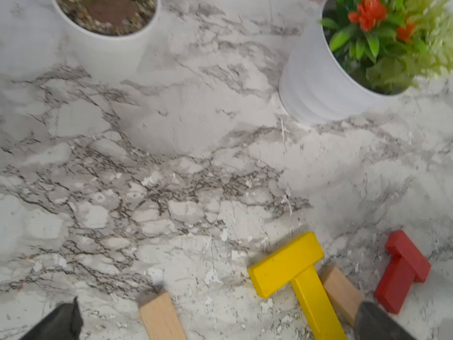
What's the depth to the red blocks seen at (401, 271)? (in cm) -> Approximately 36.2 centimeters
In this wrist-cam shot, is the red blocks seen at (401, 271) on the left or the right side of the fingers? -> Right
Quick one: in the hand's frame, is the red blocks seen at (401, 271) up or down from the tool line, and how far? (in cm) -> Down: 20.1 centimeters
